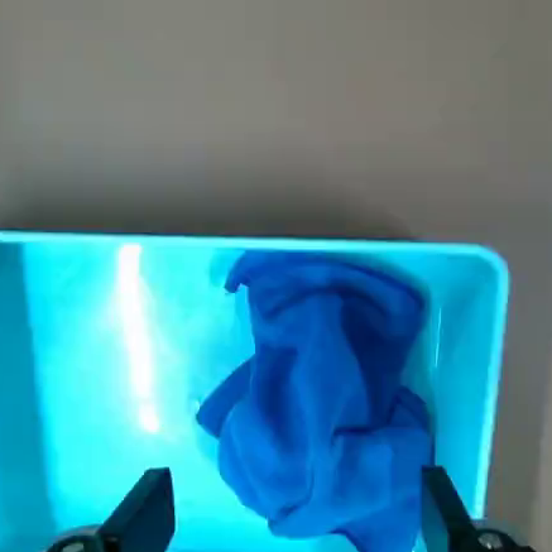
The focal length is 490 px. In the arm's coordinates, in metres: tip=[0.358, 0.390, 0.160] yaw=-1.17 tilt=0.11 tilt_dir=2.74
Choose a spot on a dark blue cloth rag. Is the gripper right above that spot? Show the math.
Dark blue cloth rag: pixel (321, 432)
Where the gripper would land: (327, 372)
Error right in the image ≈ -0.001 m
Error up in the image ≈ -0.027 m
Image right, in the arm's axes = (cos(yaw), sin(yaw)) = (cos(-1.17), sin(-1.17)) = (0.390, -0.921)
Image up, in the arm's axes = (-sin(yaw), cos(yaw)) = (0.921, 0.390)
Move = error right × image right + error up × image up = -0.001 × (0.390, -0.921) + (-0.027) × (0.921, 0.390) = (-0.025, -0.010) m
New position = tip + move = (0.358, 0.390) + (-0.025, -0.010) = (0.333, 0.380) m
Length of the move = √((-0.025)² + (-0.010)²) = 0.027 m
Lined up (within 0.02 m)? 0.027 ≥ 0.02, so no
